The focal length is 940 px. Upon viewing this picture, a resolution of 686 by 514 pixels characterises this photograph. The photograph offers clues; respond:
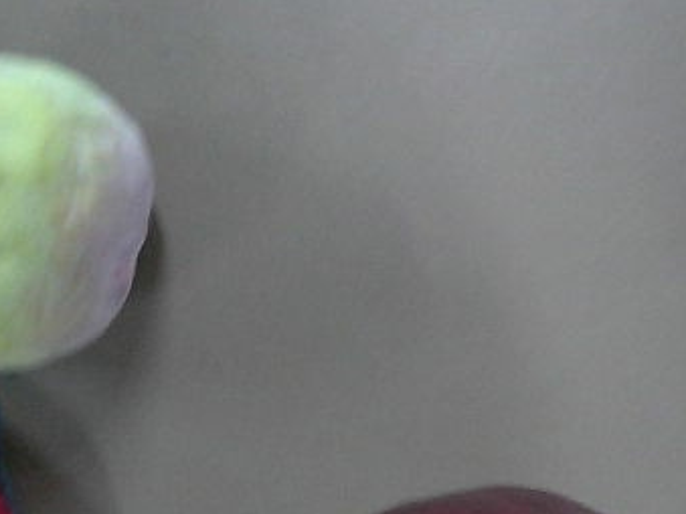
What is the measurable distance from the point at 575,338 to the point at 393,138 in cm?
7.7

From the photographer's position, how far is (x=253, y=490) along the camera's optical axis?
10.40 inches

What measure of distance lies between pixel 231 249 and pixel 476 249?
71mm

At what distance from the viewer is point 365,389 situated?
10.39 inches

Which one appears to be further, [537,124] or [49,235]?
[537,124]

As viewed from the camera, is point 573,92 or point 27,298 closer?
point 27,298

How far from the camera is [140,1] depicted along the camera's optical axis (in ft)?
0.937

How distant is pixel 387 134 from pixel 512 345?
0.071 meters

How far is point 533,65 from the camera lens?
26.9 cm

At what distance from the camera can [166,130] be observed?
0.918 ft

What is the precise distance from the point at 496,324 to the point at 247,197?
3.18 inches

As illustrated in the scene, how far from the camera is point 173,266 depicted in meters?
0.275

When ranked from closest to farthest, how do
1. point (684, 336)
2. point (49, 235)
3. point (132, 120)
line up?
point (49, 235) < point (684, 336) < point (132, 120)

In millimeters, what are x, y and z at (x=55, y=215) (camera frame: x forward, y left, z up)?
(218, 65, 9)

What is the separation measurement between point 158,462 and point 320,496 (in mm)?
47

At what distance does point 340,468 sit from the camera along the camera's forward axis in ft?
0.860

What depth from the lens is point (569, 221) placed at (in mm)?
263

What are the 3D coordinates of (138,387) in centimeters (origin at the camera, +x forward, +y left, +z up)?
(27.2, 5.8, -3.7)

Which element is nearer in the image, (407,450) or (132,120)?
(407,450)

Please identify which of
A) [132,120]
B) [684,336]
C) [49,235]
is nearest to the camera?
[49,235]

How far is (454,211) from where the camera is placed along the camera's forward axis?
0.876 ft

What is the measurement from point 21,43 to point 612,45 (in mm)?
176

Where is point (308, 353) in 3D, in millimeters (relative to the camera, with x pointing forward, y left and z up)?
(267, 10, -27)
